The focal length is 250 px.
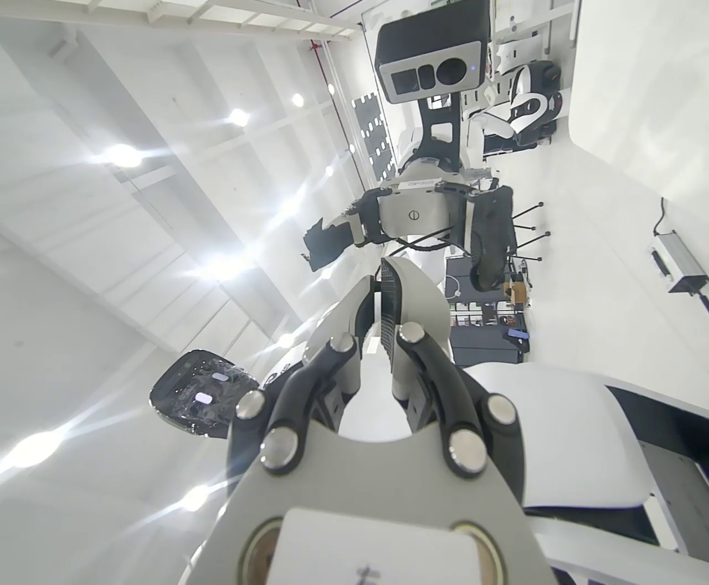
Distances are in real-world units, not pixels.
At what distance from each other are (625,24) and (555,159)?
2.78 meters

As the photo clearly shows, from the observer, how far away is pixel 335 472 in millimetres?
56

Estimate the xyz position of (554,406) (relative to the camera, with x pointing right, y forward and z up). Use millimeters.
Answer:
(236, 327, -176)

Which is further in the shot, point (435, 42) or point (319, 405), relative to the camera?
point (435, 42)

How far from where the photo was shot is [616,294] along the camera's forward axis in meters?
1.69

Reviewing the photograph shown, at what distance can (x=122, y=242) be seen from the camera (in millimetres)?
3336

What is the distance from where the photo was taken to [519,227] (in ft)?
12.25

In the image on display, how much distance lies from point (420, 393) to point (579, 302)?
2876 millimetres

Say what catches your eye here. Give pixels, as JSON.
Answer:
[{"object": "small grey box", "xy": [672, 259]}]

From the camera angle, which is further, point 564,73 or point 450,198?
point 564,73

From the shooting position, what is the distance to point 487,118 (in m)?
2.64

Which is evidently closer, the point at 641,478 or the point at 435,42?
the point at 435,42

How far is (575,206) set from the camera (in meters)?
2.19

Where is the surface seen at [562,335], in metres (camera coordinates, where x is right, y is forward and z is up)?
(2.091, 2.760, -0.692)

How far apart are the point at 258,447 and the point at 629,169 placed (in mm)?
513

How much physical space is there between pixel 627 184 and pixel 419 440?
216.4cm

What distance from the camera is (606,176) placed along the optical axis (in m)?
1.70

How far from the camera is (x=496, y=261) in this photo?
0.465ft
